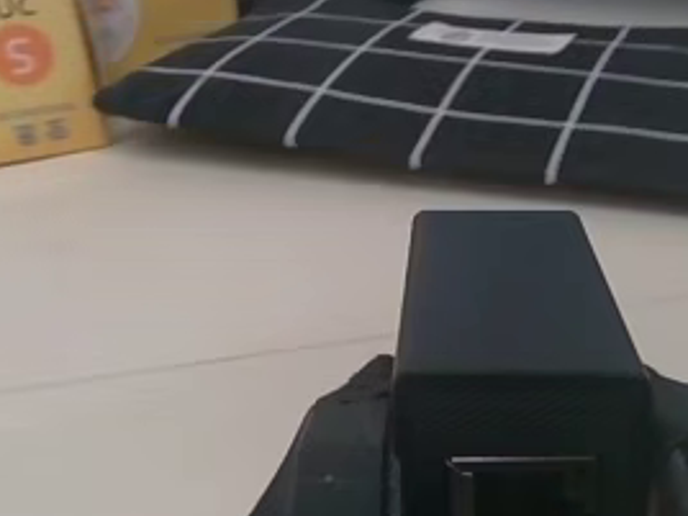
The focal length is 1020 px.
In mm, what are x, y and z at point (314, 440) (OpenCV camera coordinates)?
(-2, 14, 77)

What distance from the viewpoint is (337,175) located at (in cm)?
32.5

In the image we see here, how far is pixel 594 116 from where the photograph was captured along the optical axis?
0.970ft

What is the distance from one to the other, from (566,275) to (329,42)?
0.280 metres

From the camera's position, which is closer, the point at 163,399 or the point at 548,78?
the point at 163,399

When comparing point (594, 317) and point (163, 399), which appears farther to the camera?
point (163, 399)

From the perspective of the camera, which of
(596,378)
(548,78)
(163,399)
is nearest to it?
(596,378)

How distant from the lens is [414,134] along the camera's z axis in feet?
0.971

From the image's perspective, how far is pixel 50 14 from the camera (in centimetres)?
33.4

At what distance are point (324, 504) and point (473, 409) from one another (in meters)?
0.014

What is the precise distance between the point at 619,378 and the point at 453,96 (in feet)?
0.812

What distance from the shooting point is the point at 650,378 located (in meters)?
0.075

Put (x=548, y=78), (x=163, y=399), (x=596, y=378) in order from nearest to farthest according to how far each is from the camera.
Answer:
(x=596, y=378) → (x=163, y=399) → (x=548, y=78)

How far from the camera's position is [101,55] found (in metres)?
0.402

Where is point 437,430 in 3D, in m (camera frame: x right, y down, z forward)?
(0.007, 0.013, 0.076)

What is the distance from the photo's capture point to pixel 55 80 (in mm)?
343

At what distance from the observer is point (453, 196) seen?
29.8cm

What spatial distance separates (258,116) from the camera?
1.046 ft

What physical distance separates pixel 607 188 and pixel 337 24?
152 mm

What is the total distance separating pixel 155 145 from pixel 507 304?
285mm

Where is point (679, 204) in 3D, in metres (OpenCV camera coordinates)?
(0.095, -0.015, 0.281)

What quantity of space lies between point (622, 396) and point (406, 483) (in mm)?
18

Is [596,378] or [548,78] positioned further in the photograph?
[548,78]
